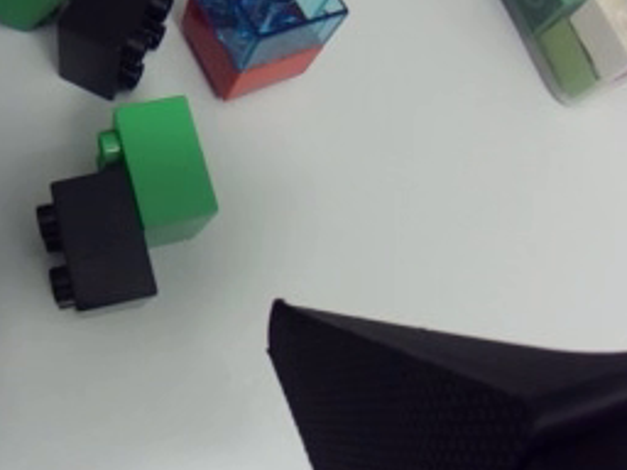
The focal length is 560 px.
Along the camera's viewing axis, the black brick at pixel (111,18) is 13.2 centimetres out.
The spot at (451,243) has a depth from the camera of 19.8 centimetres.
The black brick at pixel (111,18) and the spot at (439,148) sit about 12.6 centimetres from each other.
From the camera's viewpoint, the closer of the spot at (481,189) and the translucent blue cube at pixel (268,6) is the translucent blue cube at pixel (268,6).
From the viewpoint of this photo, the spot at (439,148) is 20.4 centimetres away.
